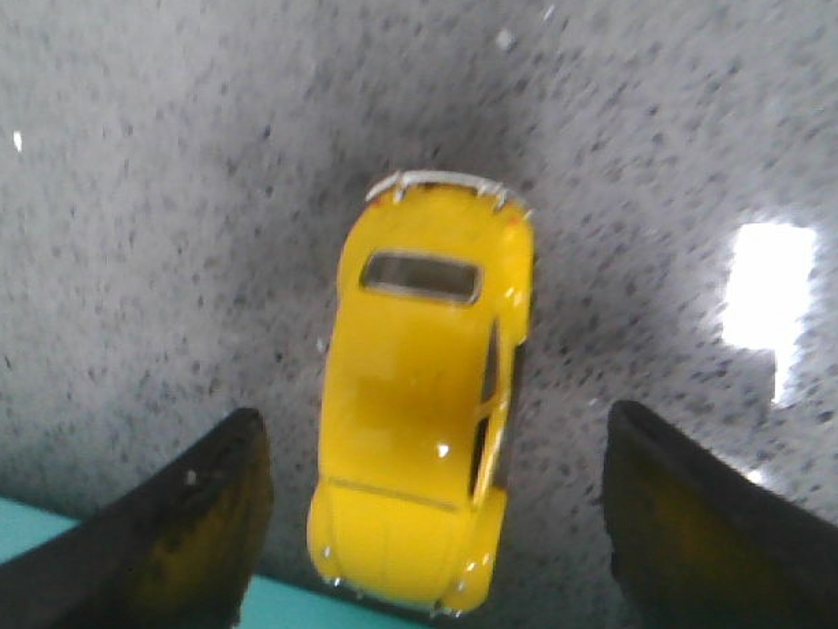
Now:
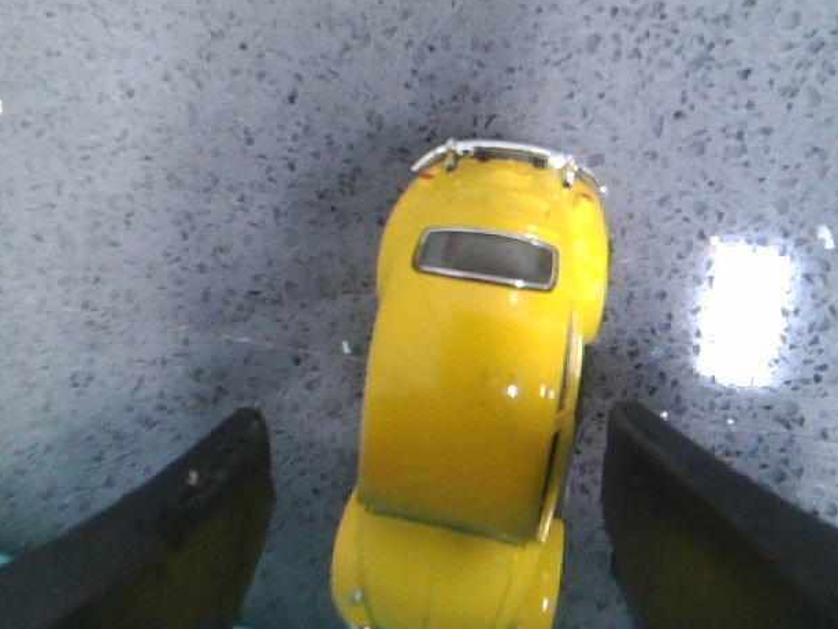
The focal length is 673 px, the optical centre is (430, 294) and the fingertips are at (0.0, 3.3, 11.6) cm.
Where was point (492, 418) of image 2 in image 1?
[427, 409]
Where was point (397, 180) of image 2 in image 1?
[359, 203]
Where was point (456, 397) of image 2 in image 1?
[397, 393]
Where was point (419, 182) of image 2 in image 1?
[370, 212]
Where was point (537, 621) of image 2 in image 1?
[478, 574]
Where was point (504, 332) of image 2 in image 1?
[435, 338]
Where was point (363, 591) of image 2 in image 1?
[332, 548]
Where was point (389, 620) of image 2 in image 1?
[354, 572]
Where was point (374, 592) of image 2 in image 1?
[340, 549]
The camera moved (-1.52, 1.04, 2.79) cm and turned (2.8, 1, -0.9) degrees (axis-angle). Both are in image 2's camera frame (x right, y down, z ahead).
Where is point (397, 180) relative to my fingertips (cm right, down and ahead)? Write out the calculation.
Match in image 1: (359, 203)
Lens distortion: small
With the camera's turn undone = (359, 203) rotated by (-2.8, -1, 0.9) degrees = (349, 235)
Shift in y = 235 − 180 = 55 px
Pixels from centre = 235 − 294 = -59 px
Depth = (focal length × move down − pixels from centre × move ahead) ÷ shift = (673 × 1.04 − (-59) × 2.79) ÷ 55 = (699.92 − (-164.61)) ÷ 55 = 864.53 ÷ 55 = 15.7 cm
Right of the camera = (x − centre x) × depth ÷ focal length = (397 − 430) × 15.7 ÷ 673 = -0.8 cm
Down from the camera = (y − centre y) × depth ÷ focal length = (180 − 294) × 15.7 ÷ 673 = -2.7 cm
Offset = (right, down, depth) − fingertips = (-0.8, -2.7, 15.7) − (0.0, 3.3, 11.6) = (-0.8, -6.0, 4.1) cm
Between the fingers? no
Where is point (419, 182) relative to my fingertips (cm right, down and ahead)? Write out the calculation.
Match in image 1: (370, 212)
Lens distortion: small
With the camera's turn undone = (370, 212) rotated by (-2.8, -1, 0.9) degrees = (359, 244)
Shift in y = 244 − 182 = 62 px
Pixels from centre = 244 − 294 = -50 px
Depth = (focal length × move down − pixels from centre × move ahead) ÷ shift = (673 × 1.04 − (-50) × 2.79) ÷ 62 = (699.92 − (-139.5)) ÷ 62 = 839.42 ÷ 62 = 13.5 cm
Right of the camera = (x − centre x) × depth ÷ focal length = (419 − 430) × 13.5 ÷ 673 = -0.2 cm
Down from the camera = (y − centre y) × depth ÷ focal length = (182 − 294) × 13.5 ÷ 673 = -2.2 cm
Offset = (right, down, depth) − fingertips = (-0.2, -2.2, 13.5) − (0.0, 3.3, 11.6) = (-0.2, -5.5, 1.9) cm
Between the fingers? no
